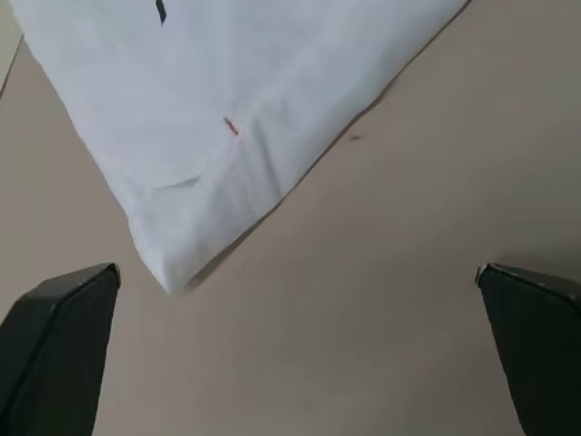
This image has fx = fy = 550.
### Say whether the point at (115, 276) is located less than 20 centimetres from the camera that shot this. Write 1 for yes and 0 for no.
1

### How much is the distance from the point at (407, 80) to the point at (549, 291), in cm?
6.1 centimetres or so.

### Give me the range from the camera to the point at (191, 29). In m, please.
Maybe 0.150 metres.

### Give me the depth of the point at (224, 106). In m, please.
I'd say 0.137 metres.

